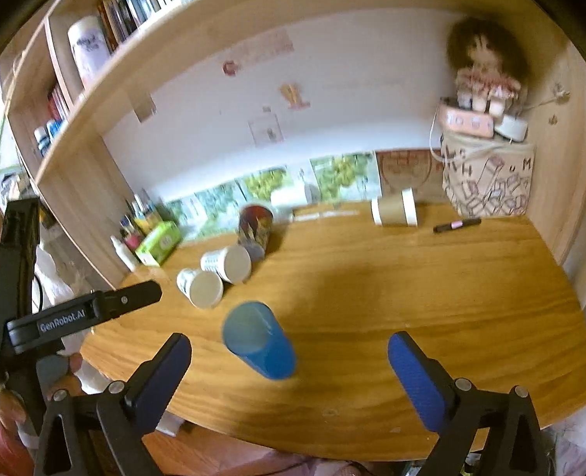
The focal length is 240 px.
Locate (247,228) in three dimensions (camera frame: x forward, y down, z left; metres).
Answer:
(0.469, -0.019, 0.090)

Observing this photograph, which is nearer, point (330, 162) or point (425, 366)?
point (425, 366)

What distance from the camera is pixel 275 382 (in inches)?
10.73

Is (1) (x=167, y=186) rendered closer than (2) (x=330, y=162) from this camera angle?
No

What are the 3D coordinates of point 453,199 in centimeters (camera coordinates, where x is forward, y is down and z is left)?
(42.1, -9.0, -33.8)

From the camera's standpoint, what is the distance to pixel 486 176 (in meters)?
0.325

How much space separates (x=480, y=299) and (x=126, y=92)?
0.928m

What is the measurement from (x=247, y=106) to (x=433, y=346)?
57.6 cm

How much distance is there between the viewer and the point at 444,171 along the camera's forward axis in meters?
0.450

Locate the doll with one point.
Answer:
(481, 65)

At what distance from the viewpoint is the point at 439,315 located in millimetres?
271

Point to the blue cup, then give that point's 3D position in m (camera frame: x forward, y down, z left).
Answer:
[259,339], at (0.222, 0.101, 0.033)

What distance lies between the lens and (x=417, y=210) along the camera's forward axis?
45.4cm

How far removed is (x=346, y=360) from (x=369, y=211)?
32.7 cm

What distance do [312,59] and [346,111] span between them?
13.7 cm

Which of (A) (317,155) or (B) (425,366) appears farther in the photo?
(A) (317,155)

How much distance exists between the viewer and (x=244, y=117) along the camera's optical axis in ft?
1.660

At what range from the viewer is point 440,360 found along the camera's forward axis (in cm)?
22.4

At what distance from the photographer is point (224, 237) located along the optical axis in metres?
0.603
